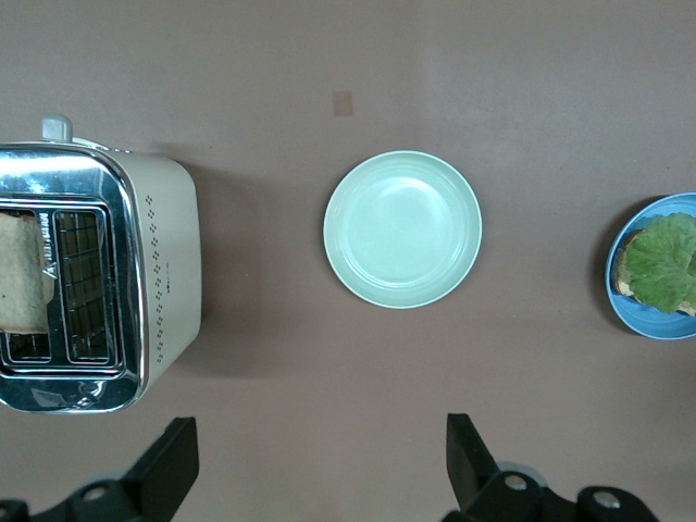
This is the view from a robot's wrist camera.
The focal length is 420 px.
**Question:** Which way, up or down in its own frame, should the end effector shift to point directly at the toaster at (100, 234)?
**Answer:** Up.

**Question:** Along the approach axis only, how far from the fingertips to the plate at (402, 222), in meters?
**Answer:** Around 0.387 m.

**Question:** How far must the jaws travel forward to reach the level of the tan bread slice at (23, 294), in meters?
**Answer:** Around 0.204 m.

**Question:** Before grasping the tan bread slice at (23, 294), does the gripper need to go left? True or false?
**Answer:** True.

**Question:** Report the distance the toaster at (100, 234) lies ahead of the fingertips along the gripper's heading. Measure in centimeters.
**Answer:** Around 20.5 cm.

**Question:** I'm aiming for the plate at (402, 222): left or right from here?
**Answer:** Right.

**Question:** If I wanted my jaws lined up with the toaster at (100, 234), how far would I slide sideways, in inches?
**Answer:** Left by 8.2 in.

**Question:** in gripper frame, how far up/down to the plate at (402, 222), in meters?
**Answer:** Up by 0.084 m.

